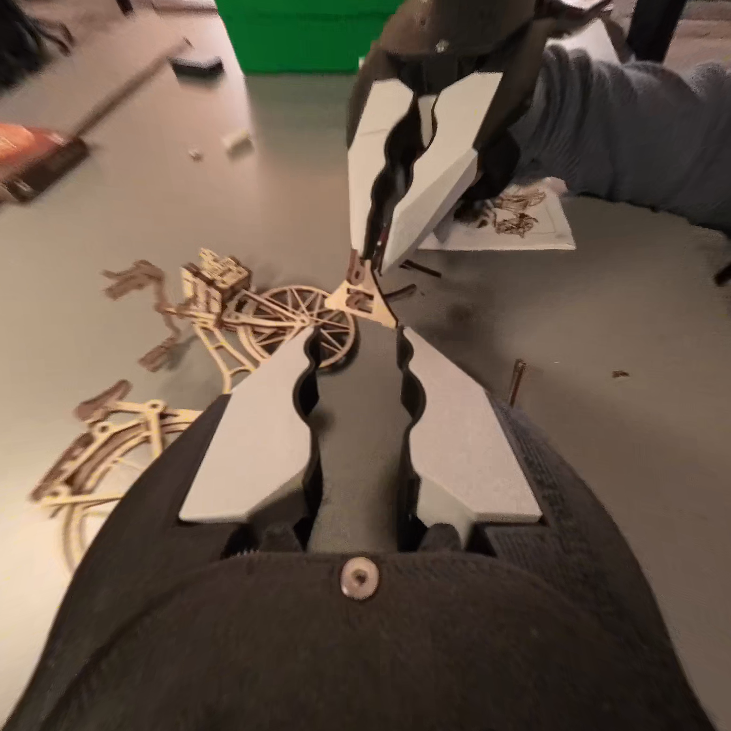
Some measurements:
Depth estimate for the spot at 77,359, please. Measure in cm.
Close to 20.3 centimetres.
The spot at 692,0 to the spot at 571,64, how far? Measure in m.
The distance is about 4.281 metres.
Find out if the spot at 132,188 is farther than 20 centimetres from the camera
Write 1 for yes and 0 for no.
1
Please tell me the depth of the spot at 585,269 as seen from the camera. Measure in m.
0.224 metres, roughly.
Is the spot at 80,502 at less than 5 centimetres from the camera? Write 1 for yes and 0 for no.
0
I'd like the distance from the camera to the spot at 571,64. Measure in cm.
Somewhere near 20.3 centimetres.
